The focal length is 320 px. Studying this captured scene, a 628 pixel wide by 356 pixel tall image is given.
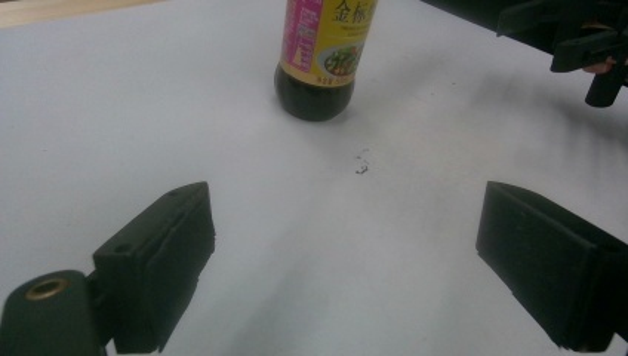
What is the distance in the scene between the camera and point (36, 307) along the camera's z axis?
0.174 feet

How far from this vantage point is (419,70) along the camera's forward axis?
1.210 ft

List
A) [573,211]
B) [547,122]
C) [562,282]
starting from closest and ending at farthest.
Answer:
[562,282]
[573,211]
[547,122]

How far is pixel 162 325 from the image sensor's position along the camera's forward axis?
0.217ft

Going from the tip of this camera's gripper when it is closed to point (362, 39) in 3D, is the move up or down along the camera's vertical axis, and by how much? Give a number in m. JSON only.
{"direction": "up", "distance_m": 0.105}

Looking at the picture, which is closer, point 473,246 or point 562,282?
point 562,282

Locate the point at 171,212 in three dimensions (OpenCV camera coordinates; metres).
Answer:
(-0.033, 0.008, 0.074)

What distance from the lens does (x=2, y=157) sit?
7.48 inches

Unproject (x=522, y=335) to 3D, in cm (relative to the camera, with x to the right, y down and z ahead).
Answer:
(11.4, 8.7, 17.6)

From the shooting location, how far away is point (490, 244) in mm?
88

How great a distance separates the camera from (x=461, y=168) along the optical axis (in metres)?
0.26

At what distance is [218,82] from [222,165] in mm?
101

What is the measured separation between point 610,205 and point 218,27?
0.41m

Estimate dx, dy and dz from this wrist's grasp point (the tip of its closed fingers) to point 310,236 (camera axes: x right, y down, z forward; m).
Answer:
(-0.012, 0.027, 0.079)

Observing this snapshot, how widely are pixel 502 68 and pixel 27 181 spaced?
49.7 cm

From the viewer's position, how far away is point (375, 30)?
42.6 cm

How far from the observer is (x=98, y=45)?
0.935 ft

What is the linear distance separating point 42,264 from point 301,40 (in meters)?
0.19

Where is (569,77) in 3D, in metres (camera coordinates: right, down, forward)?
(0.354, -0.140, 0.443)

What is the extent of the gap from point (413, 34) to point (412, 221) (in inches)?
12.87

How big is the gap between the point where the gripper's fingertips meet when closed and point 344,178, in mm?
118

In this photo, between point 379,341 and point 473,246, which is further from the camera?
point 473,246

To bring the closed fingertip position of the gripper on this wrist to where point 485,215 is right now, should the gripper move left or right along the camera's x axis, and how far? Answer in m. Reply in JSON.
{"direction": "right", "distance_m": 0.038}

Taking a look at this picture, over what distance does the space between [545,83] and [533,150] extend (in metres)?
0.17

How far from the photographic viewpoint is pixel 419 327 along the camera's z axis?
0.550 feet

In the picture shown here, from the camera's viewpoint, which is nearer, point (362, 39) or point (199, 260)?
point (199, 260)

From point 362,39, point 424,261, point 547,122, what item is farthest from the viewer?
point 547,122
